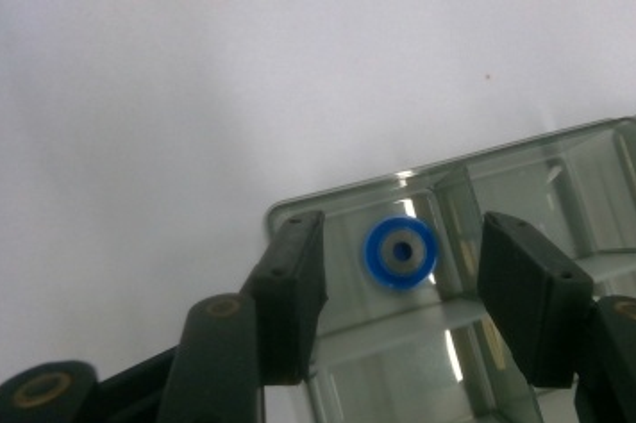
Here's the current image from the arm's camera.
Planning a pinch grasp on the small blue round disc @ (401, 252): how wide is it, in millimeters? My estimate is 29 millimeters.
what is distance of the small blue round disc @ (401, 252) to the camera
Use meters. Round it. Around 0.15 meters.
